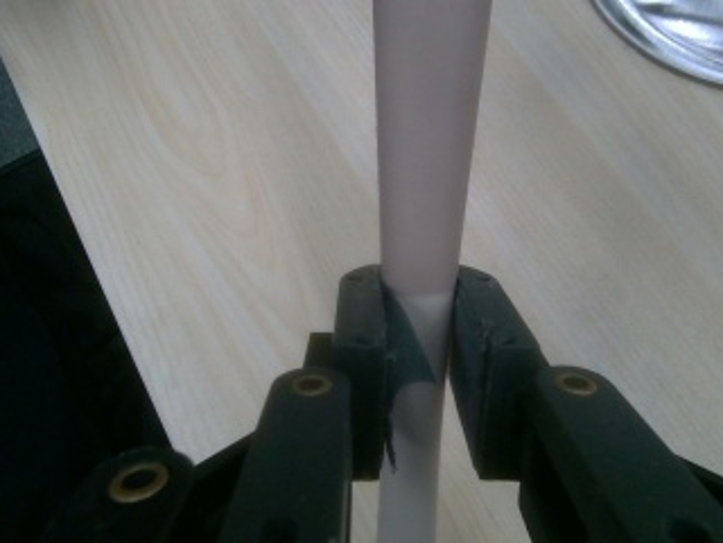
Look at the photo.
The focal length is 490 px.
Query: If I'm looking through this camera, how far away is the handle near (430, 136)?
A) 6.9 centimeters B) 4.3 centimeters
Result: A
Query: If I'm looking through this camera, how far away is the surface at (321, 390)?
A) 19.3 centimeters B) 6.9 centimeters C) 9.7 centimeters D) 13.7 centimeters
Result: B
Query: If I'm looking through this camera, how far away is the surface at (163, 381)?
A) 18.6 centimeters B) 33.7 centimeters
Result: A
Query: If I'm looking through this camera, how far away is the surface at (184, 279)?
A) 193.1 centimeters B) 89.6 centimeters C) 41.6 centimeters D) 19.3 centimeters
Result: D
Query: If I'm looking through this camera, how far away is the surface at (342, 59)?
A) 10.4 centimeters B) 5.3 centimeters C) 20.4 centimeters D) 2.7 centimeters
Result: C
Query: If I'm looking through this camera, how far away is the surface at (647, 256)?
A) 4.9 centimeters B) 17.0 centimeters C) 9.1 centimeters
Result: B
